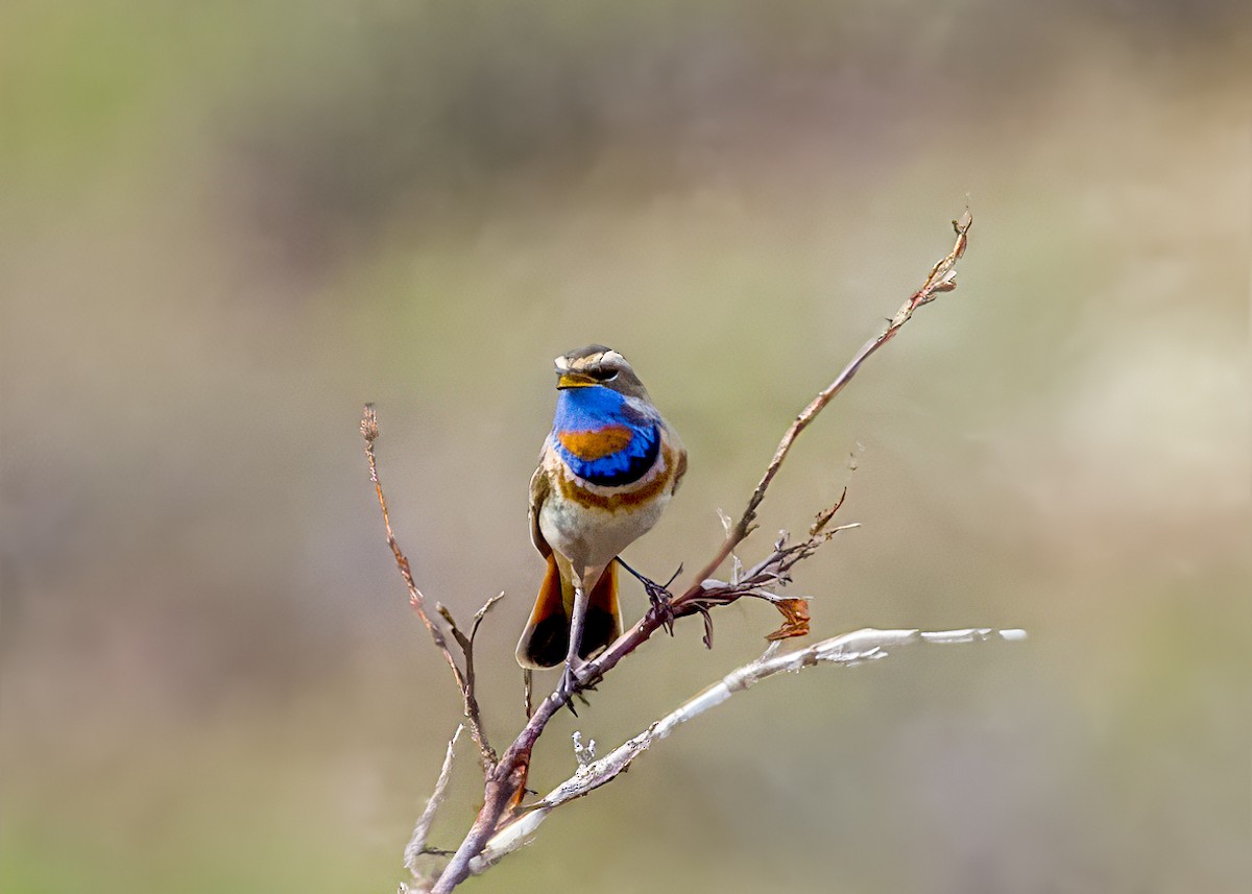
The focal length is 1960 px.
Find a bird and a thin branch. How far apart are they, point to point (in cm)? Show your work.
Bird: at (593, 502), depth ≈ 61.3 cm
Thin branch: at (709, 699), depth ≈ 57.9 cm
Gap across the image ≈ 6.7 cm
Depth gap = 61.3 - 57.9 = 3.4 cm
Total distance = sqrt(gap across the image^2 + depth gap^2) = sqrt(6.7^2 + 3.4^2) = 7.5 cm
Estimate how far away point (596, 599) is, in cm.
65.1
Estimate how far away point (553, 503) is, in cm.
62.1
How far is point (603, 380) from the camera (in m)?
0.602
